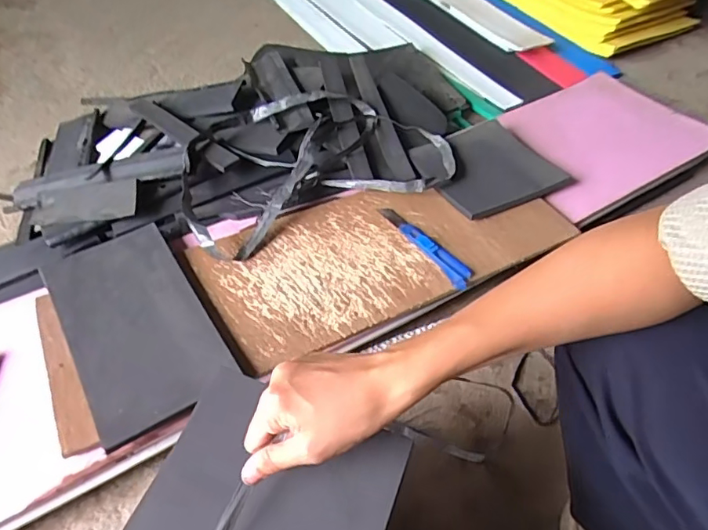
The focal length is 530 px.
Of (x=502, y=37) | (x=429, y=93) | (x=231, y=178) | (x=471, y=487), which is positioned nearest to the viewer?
(x=471, y=487)

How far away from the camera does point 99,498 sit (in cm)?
57.7

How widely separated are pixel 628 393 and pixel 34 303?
2.148 ft

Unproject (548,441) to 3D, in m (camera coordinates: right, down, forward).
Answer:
(0.228, 0.206, 0.633)

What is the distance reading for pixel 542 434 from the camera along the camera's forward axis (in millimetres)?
639

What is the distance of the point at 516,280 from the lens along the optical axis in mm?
332

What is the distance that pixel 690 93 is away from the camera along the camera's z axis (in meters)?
1.127

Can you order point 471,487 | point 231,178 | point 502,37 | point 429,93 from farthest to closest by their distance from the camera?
point 502,37 > point 429,93 > point 231,178 > point 471,487

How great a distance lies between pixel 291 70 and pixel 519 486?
0.757 meters

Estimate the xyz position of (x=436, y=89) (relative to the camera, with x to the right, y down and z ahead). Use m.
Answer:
(0.165, -0.353, 1.049)

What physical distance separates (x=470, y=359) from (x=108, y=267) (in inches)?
20.64

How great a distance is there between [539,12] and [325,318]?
3.547 feet

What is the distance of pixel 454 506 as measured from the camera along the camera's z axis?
595mm

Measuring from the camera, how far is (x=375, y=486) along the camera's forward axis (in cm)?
37.1

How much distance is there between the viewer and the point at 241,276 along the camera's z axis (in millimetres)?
693

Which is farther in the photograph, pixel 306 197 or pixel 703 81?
pixel 703 81

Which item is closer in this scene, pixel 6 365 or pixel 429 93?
pixel 6 365

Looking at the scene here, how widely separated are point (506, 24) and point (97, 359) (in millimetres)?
1080

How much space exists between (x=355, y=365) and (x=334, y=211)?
465 millimetres

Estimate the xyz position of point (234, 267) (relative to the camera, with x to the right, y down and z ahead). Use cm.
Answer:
(-16.0, 0.3, 70.0)

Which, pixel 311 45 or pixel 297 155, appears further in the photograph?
pixel 311 45

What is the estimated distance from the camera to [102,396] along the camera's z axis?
563 millimetres

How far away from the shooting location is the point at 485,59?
128.2 cm
